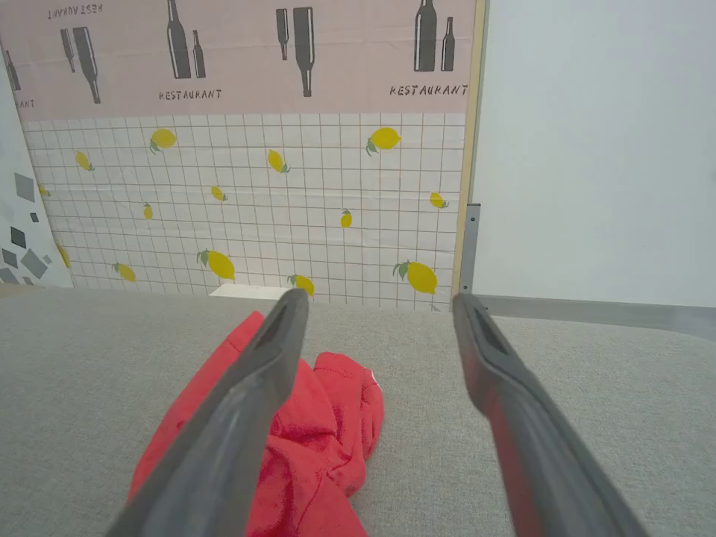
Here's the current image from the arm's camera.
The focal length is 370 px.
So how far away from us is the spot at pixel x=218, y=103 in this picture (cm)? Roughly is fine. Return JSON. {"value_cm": 91}
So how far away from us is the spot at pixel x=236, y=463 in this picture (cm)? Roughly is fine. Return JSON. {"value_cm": 6}
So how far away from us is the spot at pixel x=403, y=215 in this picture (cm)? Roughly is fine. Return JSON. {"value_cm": 92}
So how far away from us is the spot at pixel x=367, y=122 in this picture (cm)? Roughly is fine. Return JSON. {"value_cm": 86}
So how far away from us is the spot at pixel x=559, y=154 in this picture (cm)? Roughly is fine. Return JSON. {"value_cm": 92}
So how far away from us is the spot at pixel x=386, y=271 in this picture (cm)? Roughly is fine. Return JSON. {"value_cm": 98}
